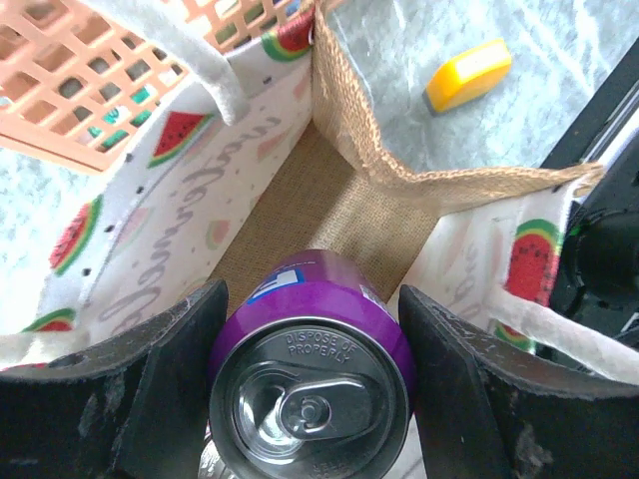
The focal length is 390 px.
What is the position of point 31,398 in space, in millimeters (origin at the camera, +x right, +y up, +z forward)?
(-34, -19, 46)

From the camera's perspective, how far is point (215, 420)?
101mm

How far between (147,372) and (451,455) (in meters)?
0.069

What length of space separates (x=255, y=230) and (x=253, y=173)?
0.156 ft

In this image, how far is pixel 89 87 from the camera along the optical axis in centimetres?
19.8

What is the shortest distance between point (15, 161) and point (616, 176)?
1.404 ft

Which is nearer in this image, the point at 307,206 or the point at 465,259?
the point at 465,259

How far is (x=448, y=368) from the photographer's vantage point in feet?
0.294

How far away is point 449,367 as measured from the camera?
9.0 centimetres

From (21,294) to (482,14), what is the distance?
38.9 cm

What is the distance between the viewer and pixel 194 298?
119 mm

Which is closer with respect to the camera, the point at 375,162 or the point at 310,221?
the point at 375,162

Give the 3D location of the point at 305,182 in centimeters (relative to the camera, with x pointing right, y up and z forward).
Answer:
(-0.9, 4.2, 27.3)

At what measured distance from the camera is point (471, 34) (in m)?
0.278

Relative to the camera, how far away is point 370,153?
0.455ft

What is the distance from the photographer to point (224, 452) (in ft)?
0.327

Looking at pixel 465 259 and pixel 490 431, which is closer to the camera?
pixel 490 431
